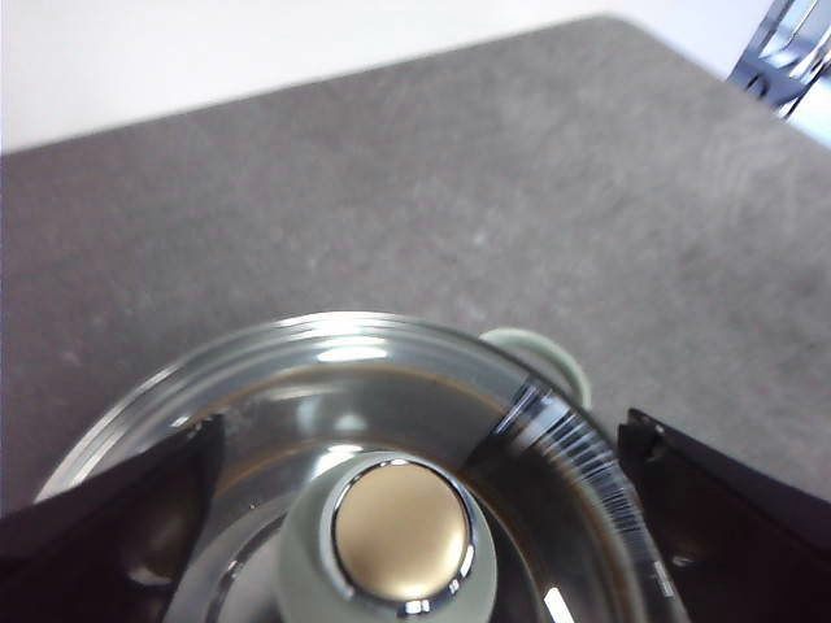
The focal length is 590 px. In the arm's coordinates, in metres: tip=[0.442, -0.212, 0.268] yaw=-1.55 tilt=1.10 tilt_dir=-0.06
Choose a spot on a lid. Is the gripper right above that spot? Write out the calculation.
Lid: pixel (318, 392)
Where the gripper would land: (395, 533)
Offset right in the picture ≈ -0.032 m
Offset up in the picture ≈ 0.094 m
Picture right, in the arm's axes = (cos(yaw), sin(yaw)) = (cos(-1.55), sin(-1.55)) = (0.021, -1.000)
Picture up, in the arm's axes = (-sin(yaw), cos(yaw)) = (1.000, 0.021)
Move = offset right × picture right + offset up × picture up = -0.032 × (0.021, -1.000) + 0.094 × (1.000, 0.021) = (0.093, 0.034) m
New position = tip + move = (0.442, -0.212) + (0.093, 0.034) = (0.535, -0.178) m
Length of the move = √(0.093² + 0.034²) = 0.099 m
Lined up (within 0.02 m)? 0.099 ≥ 0.02, so no
